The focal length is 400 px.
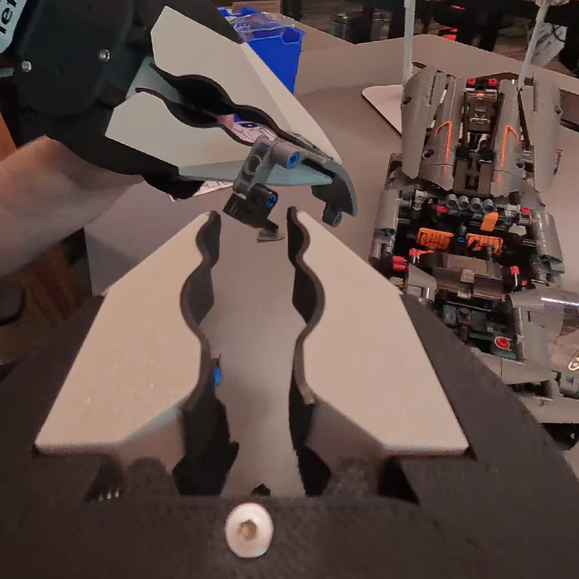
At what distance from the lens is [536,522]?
0.200 ft

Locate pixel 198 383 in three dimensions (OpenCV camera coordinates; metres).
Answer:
(-0.017, 0.016, 0.073)

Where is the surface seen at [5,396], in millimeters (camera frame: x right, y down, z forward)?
(-50, 18, 67)

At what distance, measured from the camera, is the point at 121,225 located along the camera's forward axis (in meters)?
0.358

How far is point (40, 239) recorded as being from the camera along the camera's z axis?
1.031ft

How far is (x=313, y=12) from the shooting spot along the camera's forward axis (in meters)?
4.345

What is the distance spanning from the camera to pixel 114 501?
5.3cm

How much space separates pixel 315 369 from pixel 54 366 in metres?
0.049

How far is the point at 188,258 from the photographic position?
0.103 m

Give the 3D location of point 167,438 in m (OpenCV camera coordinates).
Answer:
(-0.021, 0.025, 0.069)

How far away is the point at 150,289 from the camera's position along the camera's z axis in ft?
0.300

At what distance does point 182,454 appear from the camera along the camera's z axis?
7.6 centimetres

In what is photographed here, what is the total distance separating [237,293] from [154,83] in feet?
0.527

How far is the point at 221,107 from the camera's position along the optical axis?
0.638 ft

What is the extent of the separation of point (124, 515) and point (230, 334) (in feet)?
0.746

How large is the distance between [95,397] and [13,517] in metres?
0.020

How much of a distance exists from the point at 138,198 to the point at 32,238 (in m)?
0.111
